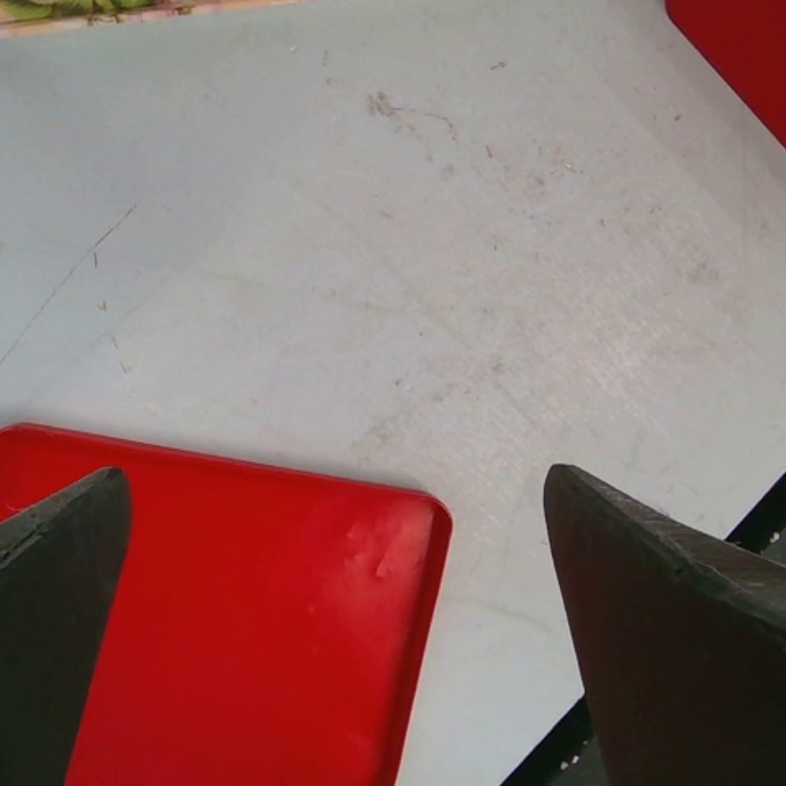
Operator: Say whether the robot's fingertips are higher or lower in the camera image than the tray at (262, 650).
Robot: The robot's fingertips are higher in the camera image.
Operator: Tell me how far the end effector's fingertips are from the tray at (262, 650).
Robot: 8 inches in a straight line.
